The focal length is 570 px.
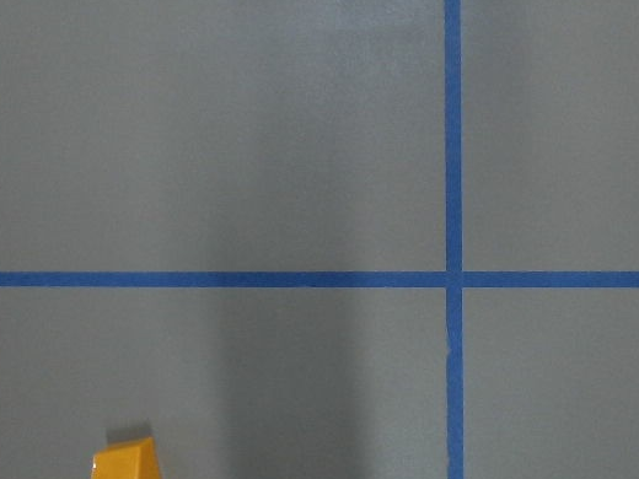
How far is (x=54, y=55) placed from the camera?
38.3 centimetres

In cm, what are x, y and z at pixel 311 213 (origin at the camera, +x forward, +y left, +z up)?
(35.9, 0.5, 1.7)

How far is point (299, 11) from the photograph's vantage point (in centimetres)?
36.1

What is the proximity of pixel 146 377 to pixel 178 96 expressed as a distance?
184 mm

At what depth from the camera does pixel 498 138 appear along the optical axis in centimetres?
34.3

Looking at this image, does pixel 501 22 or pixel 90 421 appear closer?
pixel 501 22

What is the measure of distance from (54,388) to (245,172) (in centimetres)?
19.0

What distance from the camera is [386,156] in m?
0.353

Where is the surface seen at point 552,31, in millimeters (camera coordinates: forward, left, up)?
(339, -142, 127)

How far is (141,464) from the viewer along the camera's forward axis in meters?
0.352

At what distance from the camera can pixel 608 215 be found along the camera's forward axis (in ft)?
1.097

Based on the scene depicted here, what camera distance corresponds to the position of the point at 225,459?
0.365m

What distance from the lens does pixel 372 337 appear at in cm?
35.3

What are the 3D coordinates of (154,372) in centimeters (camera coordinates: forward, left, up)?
(37.2, 10.7, -8.6)

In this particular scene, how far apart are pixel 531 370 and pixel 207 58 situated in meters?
0.282

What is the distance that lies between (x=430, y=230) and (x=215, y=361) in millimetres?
160

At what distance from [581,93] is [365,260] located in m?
0.165

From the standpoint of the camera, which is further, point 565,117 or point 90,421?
point 90,421

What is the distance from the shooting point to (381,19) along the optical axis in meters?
0.354

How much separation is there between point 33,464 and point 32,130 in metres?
0.222

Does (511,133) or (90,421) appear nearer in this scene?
(511,133)
